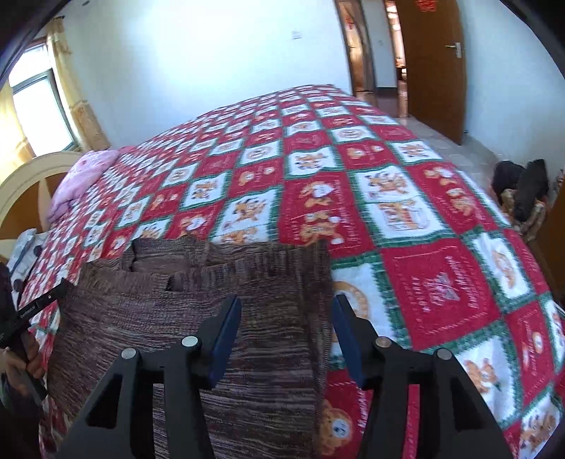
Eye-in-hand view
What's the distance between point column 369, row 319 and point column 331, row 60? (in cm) 226
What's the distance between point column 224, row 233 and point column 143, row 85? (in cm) 237
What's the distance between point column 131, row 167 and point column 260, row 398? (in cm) 98
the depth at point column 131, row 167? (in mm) 719
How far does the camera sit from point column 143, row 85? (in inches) 55
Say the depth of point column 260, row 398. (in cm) 12
